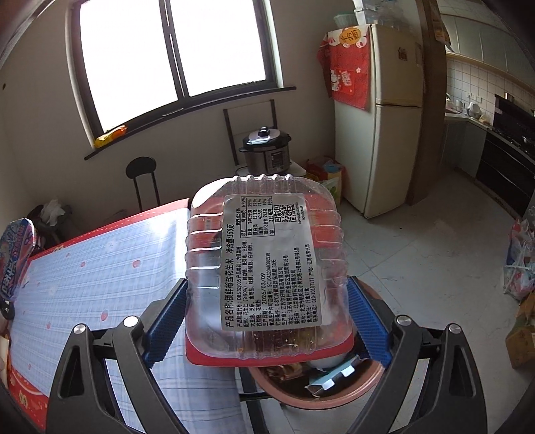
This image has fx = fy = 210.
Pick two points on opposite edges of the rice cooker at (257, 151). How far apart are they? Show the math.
Physical size ~ 27.9 cm
Edge pixels: (239, 151), (288, 151)
Size in pixels = 288 - 239 = 49 px
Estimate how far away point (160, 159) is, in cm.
123.1
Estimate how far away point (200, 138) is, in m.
1.262
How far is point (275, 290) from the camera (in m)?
0.098
